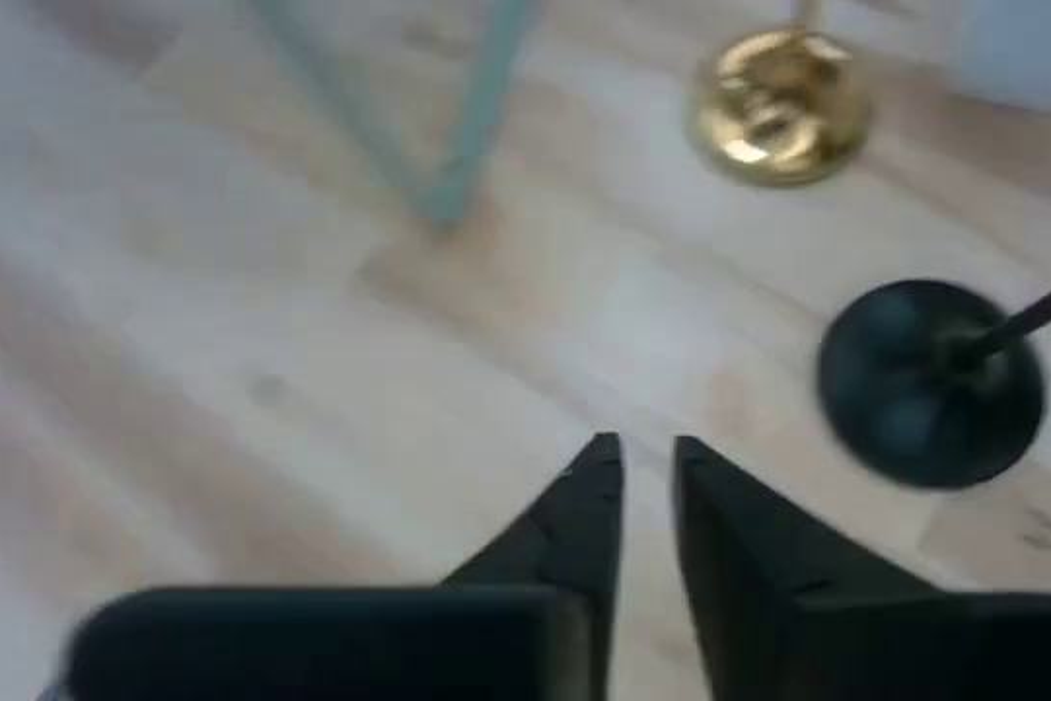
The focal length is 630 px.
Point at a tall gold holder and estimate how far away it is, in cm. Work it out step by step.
Position in the image: (779, 100)
Opposite edges: (707, 154), (855, 63)
Apparent size = √((855 − 707)² + (154 − 63)²) = 174 px
True size ≈ 6.5 cm
Depth = focal length × true size ÷ apparent size = 630 × 6.5 ÷ 174 = 23.5 cm
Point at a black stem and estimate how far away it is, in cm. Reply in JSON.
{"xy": [1030, 318], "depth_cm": 14.4}
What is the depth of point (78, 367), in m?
0.246
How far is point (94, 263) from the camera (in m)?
0.258
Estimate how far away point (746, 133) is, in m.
0.231
